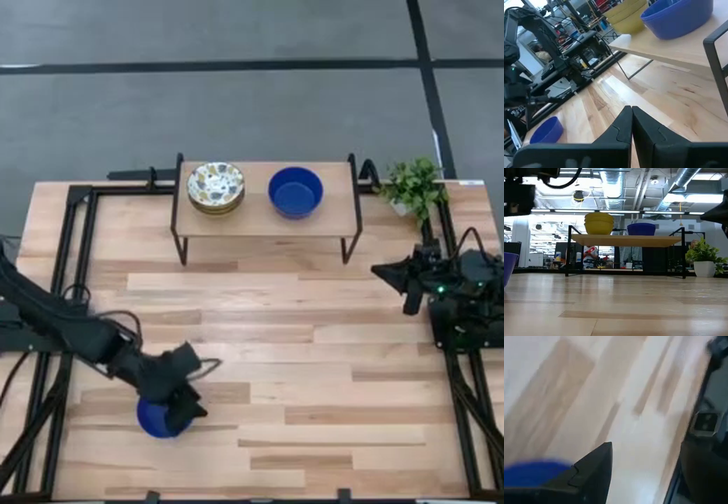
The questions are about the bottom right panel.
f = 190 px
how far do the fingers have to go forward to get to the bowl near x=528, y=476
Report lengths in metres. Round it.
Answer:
Approx. 0.05 metres
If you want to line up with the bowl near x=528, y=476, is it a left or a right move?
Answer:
Left
